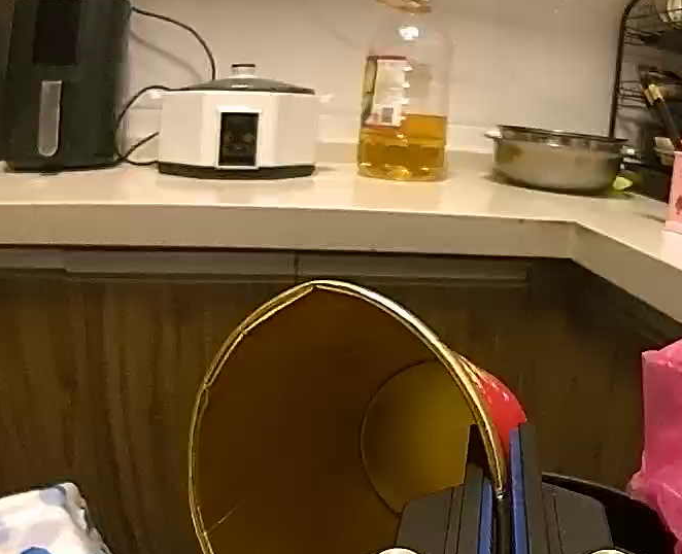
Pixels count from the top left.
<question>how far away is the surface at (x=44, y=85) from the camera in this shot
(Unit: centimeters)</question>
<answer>91.7</answer>
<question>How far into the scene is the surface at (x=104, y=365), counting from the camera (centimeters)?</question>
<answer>76.0</answer>
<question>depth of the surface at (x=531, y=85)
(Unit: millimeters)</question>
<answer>1267</answer>
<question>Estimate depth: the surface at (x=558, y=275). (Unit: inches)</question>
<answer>30.8</answer>
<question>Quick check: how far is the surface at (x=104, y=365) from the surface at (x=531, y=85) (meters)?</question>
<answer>1.012</answer>
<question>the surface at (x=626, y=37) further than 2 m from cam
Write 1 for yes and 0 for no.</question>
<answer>0</answer>
